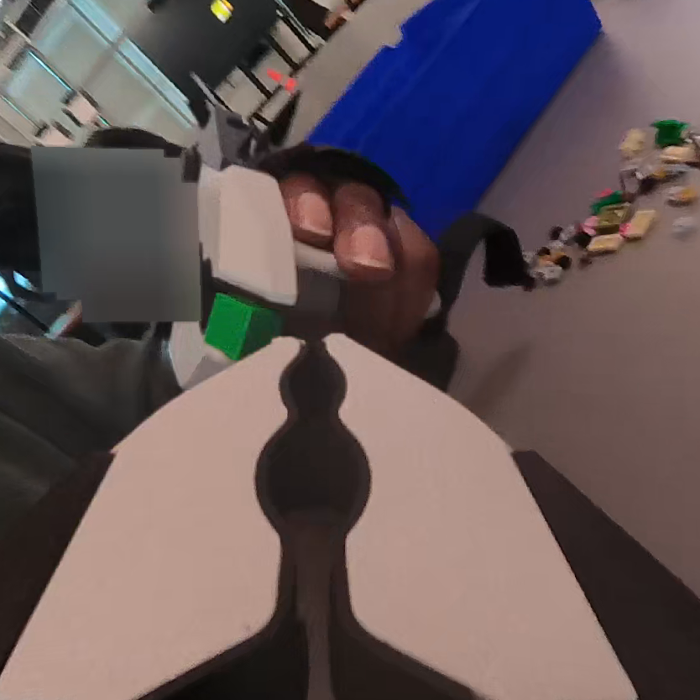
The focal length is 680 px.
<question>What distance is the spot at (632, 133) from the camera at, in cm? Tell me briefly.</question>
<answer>The z-distance from the camera to the spot at (632, 133) is 41.6 centimeters.</answer>
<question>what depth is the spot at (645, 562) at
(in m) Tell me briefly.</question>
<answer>From the lens, the spot at (645, 562) is about 0.080 meters away.</answer>
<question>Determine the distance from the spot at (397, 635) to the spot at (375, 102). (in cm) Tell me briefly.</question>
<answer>The distance from the spot at (397, 635) to the spot at (375, 102) is 69.1 centimeters.</answer>
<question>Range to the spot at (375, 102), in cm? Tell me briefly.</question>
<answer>Seen from the camera, the spot at (375, 102) lies at a depth of 70.2 centimeters.</answer>
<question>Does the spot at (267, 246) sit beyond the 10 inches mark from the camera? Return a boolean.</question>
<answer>false</answer>
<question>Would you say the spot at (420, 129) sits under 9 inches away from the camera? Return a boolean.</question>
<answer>false</answer>
